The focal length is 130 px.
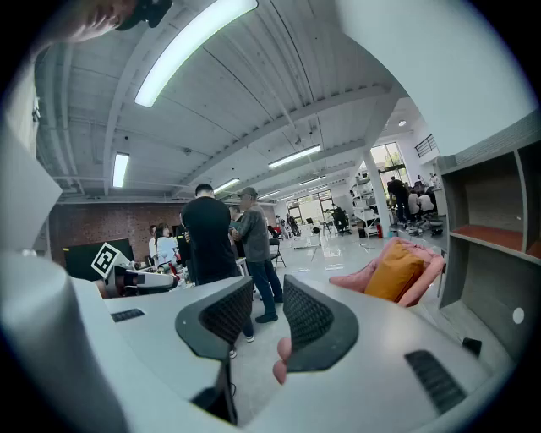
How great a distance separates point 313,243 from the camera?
4.35m

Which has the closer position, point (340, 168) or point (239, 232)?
point (239, 232)

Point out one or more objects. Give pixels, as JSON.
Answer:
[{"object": "armchair", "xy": [426, 271]}]

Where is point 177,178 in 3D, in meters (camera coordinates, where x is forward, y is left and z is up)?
(2.980, 2.515, 1.006)

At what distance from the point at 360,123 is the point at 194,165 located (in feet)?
13.01

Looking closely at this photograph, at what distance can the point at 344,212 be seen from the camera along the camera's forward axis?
183.85 inches

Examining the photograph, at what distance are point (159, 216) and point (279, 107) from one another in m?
4.31

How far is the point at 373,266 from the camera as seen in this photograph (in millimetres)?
873

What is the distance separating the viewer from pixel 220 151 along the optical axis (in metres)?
2.48

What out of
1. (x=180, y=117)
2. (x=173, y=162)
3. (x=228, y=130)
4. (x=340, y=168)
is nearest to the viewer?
(x=180, y=117)

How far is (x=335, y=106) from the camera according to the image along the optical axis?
4.774 ft

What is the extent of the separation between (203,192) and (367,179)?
4.54 m

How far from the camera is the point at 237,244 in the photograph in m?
1.87

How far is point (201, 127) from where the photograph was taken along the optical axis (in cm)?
168.3

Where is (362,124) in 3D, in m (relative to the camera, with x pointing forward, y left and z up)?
(2.170, -2.119, 2.056)

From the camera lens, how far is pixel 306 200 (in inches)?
194.78

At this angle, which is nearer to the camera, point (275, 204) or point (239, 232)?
point (239, 232)

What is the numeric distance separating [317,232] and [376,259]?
3679 mm
